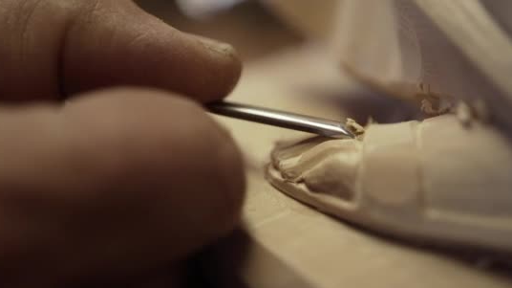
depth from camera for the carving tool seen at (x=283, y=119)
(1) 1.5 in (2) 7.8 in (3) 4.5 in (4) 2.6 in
(2)
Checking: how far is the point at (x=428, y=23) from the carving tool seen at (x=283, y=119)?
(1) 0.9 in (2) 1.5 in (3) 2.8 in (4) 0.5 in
(2)
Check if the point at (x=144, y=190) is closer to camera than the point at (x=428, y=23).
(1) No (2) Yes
(2)
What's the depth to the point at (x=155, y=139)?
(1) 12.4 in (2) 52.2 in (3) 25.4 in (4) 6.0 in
(4)
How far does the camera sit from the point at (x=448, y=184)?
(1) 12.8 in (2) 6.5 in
(2)
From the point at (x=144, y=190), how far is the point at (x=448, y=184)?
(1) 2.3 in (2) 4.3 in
(1)
